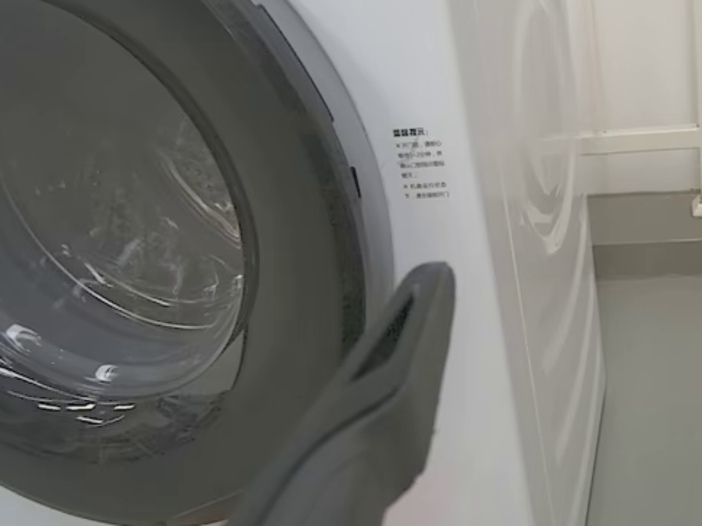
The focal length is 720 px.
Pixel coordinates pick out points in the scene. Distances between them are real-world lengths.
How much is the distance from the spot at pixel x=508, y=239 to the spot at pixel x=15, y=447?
411 mm.
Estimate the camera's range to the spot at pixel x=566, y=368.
674 mm.
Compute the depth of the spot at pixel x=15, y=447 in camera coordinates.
644 mm.
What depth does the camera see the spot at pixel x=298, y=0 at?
429 mm.
